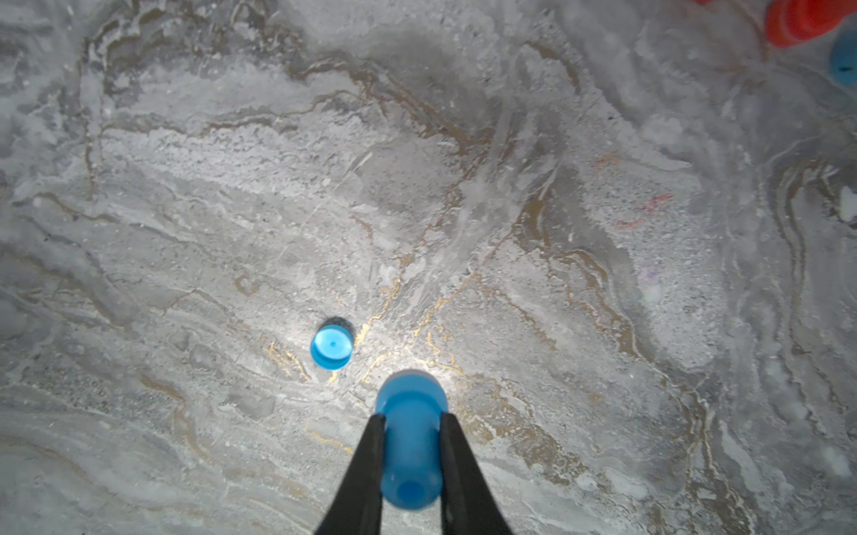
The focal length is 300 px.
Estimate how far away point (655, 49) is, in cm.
16.5
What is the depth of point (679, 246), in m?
0.19
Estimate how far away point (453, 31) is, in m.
0.16
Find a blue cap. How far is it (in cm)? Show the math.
Pixel: (331, 346)
Opposite edges: (325, 368), (339, 326)
Span in the image = sqrt((339 - 325)^2 + (368 - 326)^2) = 44 px
True span ≈ 2.7 cm
Depth = focal length * true span / span in the image = 300 * 2.7 / 44 = 18.4 cm
